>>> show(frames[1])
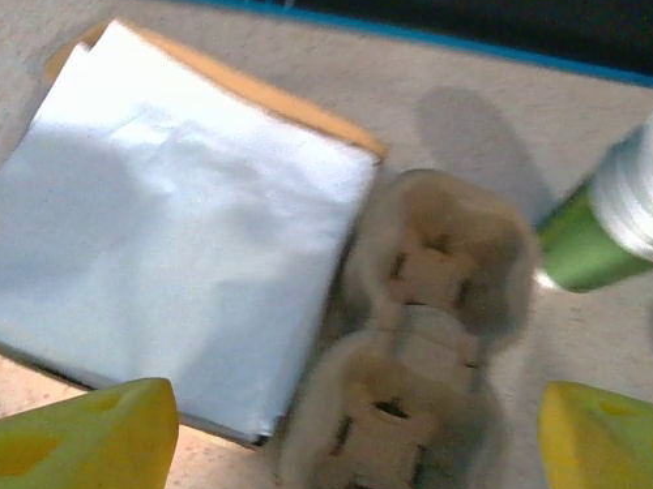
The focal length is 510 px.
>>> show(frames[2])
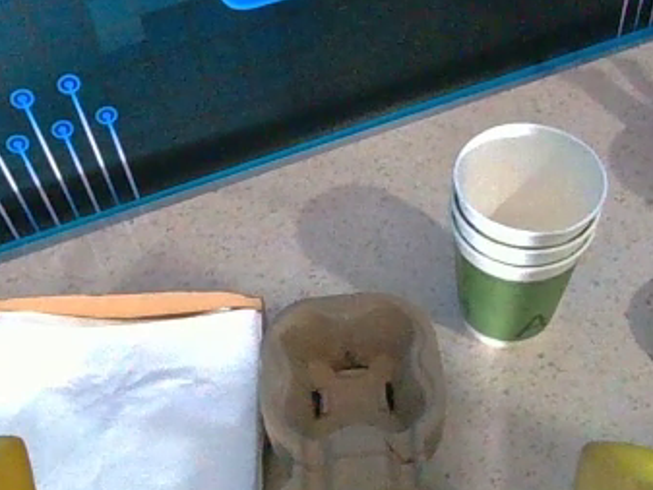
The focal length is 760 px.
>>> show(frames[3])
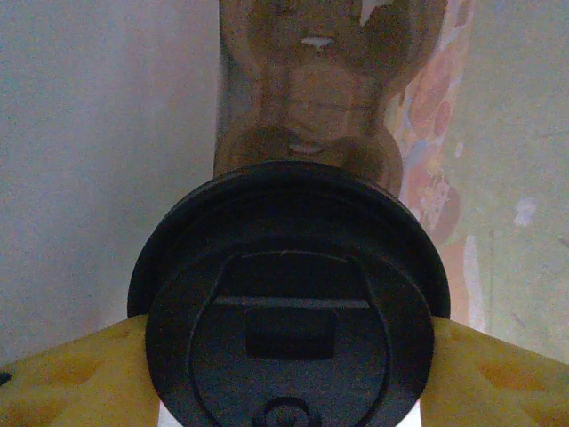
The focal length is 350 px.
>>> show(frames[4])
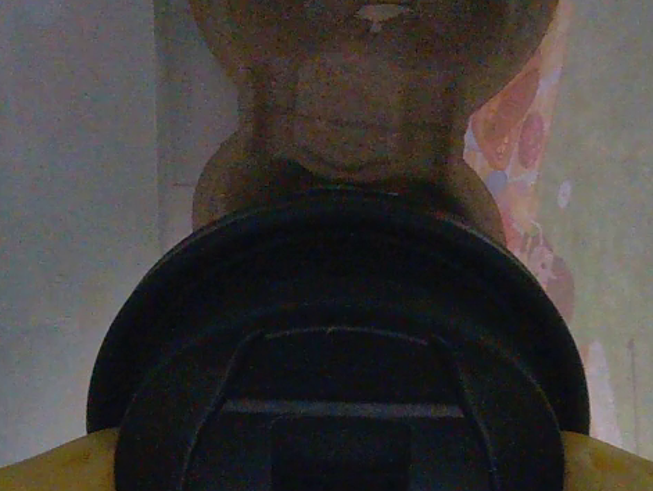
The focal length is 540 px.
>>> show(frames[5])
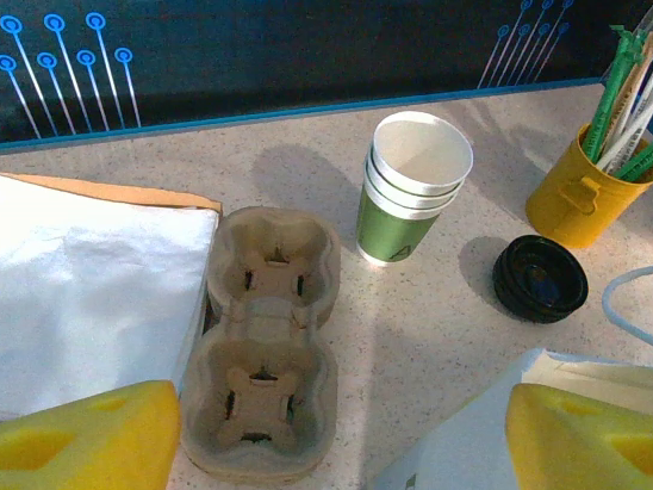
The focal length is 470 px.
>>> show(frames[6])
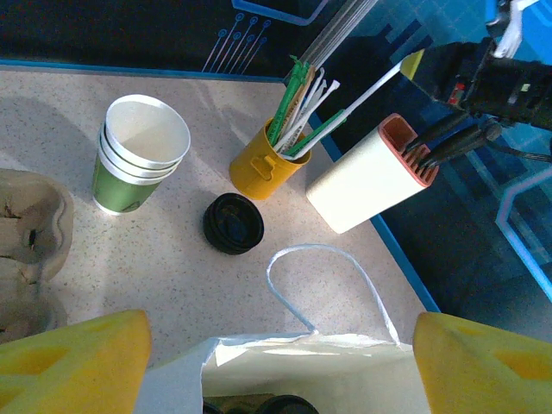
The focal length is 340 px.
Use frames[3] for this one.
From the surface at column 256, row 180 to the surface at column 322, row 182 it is 16 millimetres.
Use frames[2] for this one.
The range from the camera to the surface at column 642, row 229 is 596 millimetres.
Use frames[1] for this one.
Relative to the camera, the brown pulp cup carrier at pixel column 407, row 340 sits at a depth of 265 millimetres.
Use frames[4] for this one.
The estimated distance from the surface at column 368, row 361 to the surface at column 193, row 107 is 159 millimetres.
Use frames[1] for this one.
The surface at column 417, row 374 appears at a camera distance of 263 millimetres.
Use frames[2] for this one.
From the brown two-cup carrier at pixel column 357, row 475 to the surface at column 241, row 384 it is 116 millimetres.
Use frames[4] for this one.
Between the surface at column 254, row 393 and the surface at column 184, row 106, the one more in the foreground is the surface at column 254, row 393.
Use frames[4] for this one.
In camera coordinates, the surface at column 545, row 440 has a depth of 74 millimetres.
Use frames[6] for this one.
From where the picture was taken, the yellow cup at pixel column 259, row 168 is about 530 millimetres away.
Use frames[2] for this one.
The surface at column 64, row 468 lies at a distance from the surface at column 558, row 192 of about 349 millimetres.
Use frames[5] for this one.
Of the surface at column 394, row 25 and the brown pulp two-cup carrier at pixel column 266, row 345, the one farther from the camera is the surface at column 394, row 25.
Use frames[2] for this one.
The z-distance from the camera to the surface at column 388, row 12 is 635 millimetres.
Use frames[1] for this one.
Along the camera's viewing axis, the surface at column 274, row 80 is 417 millimetres out.
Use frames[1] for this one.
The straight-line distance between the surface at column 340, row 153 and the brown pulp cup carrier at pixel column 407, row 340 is 145 millimetres.
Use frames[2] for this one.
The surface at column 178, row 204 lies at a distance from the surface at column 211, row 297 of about 156 millimetres.
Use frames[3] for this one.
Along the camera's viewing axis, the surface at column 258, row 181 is 82 millimetres out.
